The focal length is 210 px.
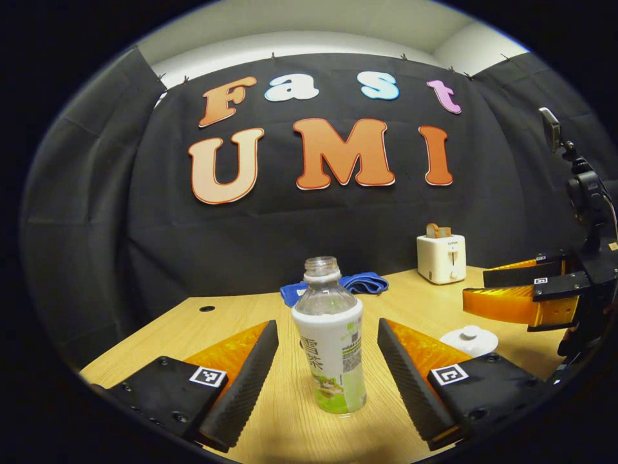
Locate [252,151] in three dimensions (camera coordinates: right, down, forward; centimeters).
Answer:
(-20.2, -31.5, 65.0)

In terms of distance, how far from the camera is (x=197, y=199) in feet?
2.12

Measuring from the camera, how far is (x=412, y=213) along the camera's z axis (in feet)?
2.21

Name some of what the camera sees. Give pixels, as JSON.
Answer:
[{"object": "lid", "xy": [468, 340]}, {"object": "clear water bottle", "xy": [328, 335]}]

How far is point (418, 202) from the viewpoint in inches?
26.27

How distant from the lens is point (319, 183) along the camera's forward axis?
65.8 centimetres

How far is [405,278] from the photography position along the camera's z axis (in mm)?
652

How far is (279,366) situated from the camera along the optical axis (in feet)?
0.84

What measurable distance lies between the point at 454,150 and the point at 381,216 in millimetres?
459

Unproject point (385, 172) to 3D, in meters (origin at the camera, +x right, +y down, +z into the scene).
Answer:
(0.272, -0.244, 0.672)

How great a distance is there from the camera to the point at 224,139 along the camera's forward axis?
659 mm

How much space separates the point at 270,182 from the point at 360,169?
0.31 metres

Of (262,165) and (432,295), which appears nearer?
(432,295)

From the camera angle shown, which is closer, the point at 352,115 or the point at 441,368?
the point at 441,368

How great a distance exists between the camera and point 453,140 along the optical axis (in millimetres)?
611

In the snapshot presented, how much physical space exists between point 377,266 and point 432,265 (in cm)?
21.1

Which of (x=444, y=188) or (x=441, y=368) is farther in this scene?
(x=444, y=188)

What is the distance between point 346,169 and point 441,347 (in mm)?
663
